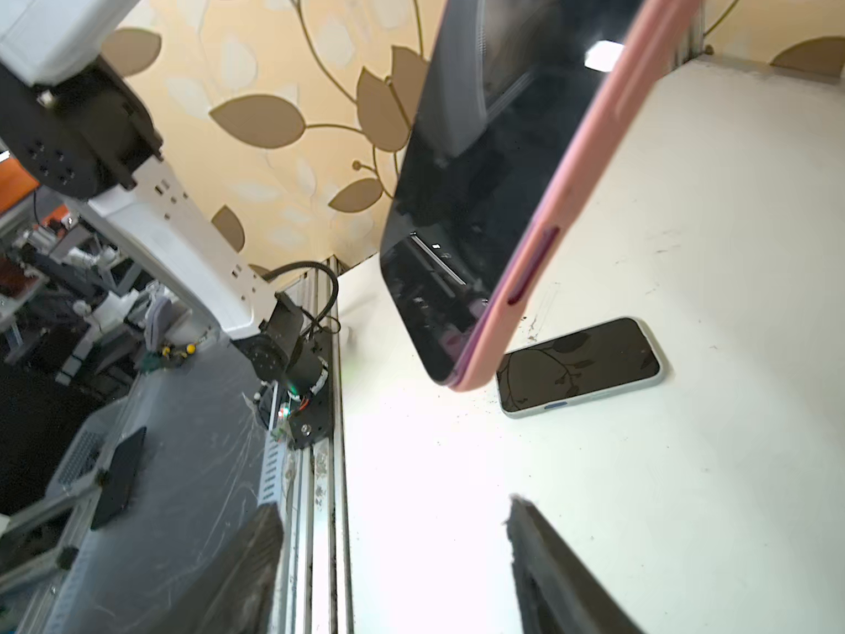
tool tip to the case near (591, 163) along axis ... 2 centimeters
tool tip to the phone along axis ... 25 centimeters
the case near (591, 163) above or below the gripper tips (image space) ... above
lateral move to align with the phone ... right: 19 centimeters
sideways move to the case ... right: 4 centimeters
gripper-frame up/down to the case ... up: 8 centimeters
